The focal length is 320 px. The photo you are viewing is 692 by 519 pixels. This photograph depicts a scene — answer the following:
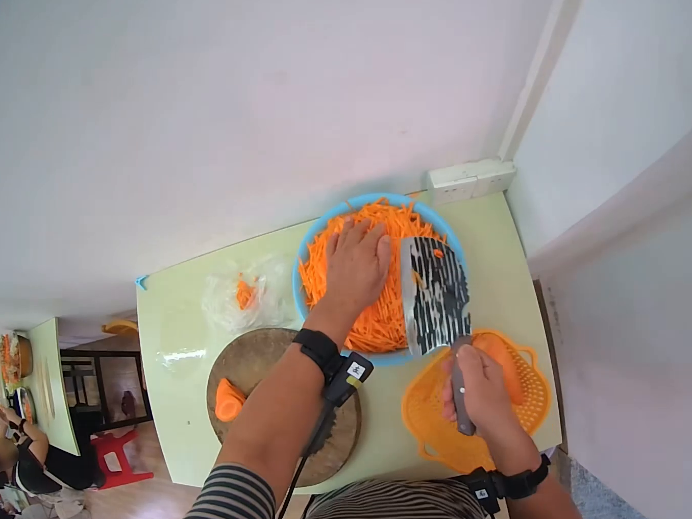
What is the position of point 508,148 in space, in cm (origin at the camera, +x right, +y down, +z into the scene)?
(27.3, -19.6, 46.5)

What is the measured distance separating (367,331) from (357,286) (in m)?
0.101

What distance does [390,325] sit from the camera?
467 millimetres

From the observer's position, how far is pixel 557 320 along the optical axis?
0.922 m

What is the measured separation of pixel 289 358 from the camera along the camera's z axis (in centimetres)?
35.4

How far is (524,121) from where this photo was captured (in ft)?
1.284

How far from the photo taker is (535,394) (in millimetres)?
439

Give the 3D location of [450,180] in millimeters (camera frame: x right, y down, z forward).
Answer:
(187, -146, 536)

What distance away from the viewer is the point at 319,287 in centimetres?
50.5

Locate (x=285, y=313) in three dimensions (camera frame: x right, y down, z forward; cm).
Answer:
(-11.9, 10.6, 60.4)

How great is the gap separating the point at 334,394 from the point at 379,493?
167mm

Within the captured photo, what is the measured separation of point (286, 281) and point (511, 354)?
43.8cm

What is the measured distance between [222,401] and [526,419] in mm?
586

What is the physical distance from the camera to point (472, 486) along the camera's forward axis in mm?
288

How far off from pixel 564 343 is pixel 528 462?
81.7cm

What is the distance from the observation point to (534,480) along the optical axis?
0.248 metres

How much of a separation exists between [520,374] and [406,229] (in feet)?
1.072

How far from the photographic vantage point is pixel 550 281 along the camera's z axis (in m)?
0.942
